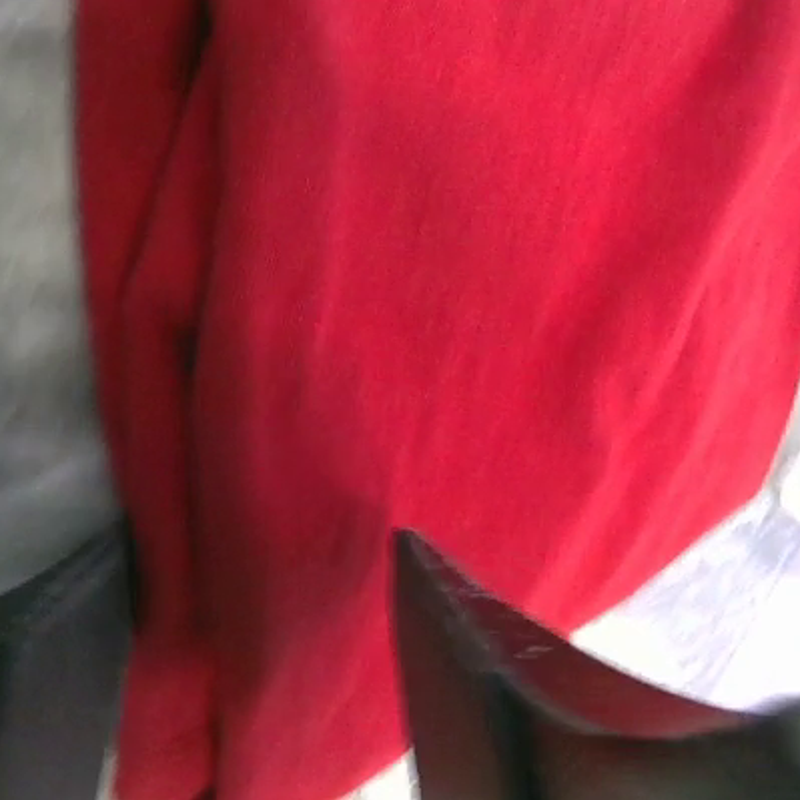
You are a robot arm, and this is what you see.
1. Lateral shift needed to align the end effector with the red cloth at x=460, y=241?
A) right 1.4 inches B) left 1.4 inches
A
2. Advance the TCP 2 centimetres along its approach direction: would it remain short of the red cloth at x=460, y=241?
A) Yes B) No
A
